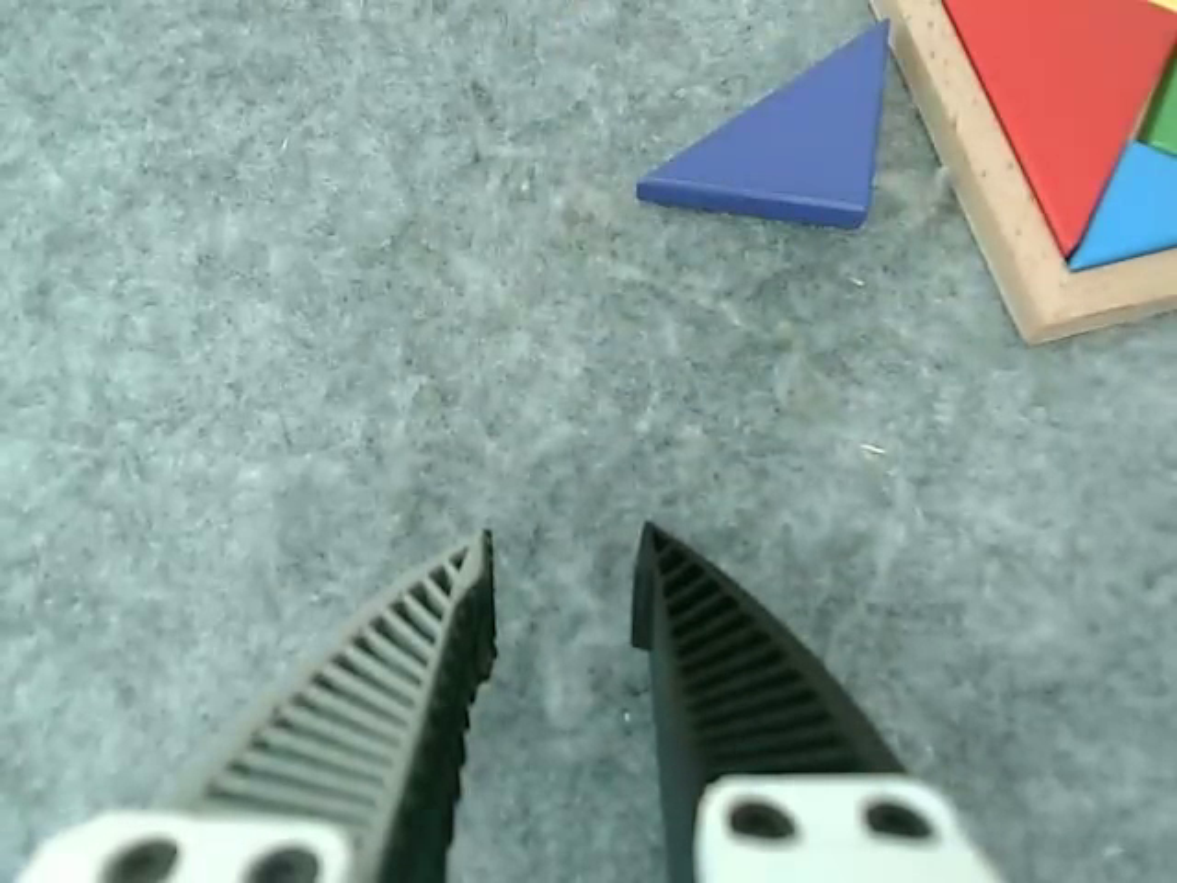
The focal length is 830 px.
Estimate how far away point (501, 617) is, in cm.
15.3
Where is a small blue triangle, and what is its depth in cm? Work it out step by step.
Position in the image: (795, 157)
Edge pixels: (758, 103), (838, 225)
Apparent size = √((838 - 758)² + (225 - 103)²) = 146 px
Actual size ≈ 3.1 cm
Distance from the camera = focal length × actual size / apparent size = 830 × 3.1 / 146 = 17.6 cm
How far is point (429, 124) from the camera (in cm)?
18.7
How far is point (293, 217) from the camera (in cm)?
18.1
